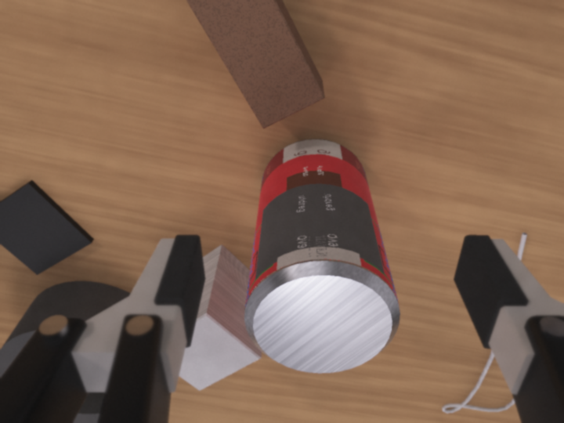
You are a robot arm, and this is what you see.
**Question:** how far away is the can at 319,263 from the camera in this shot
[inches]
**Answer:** 7

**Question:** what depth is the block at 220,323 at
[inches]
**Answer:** 11

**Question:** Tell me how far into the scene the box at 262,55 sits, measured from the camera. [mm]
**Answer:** 224

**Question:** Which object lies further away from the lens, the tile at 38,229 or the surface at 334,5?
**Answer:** tile at 38,229

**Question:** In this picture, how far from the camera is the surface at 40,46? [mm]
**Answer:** 255

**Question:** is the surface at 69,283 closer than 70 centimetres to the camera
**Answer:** Yes

